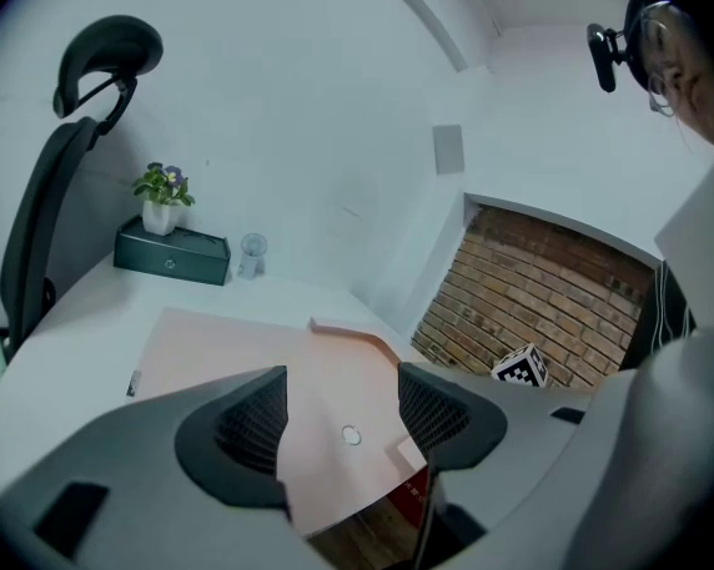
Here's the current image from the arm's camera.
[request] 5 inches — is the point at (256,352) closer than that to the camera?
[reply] no
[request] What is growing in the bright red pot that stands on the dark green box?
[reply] The pot is white rather than red, and it holds a leafy plant with a purple flower.
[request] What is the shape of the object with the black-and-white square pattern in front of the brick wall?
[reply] A cube
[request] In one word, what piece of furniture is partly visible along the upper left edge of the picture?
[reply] Chair
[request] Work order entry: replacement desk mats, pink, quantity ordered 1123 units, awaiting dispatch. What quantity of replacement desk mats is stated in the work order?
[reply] 1123 units
